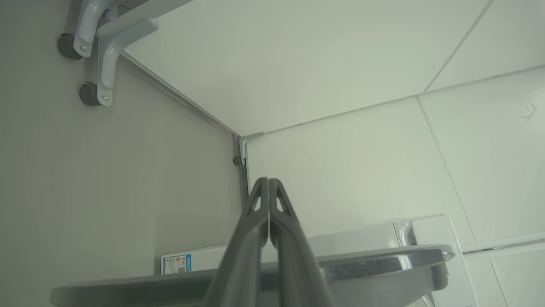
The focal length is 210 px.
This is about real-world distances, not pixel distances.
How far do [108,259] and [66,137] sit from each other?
312mm

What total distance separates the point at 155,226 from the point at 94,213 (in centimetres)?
18.1

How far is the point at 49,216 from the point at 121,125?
0.990ft

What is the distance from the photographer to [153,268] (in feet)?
1.959

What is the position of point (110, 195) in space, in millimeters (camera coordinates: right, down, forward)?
(-433, 120, 545)

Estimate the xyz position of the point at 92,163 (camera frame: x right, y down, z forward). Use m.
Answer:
(-0.462, 0.032, 0.520)

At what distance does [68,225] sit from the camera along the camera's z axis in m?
0.434

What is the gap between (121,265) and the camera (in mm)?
521

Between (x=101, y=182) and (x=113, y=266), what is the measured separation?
0.212 m

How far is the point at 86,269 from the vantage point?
442 mm

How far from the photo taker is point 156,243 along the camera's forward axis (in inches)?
24.88

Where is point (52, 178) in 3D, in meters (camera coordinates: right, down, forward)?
(-0.474, 0.059, 0.427)

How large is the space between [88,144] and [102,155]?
0.044 meters

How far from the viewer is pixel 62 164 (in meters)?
0.453

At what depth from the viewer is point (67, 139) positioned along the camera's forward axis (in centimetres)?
47.2

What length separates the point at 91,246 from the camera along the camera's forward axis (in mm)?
468

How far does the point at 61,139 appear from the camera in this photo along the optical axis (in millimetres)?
459

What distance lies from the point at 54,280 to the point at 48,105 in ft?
1.229
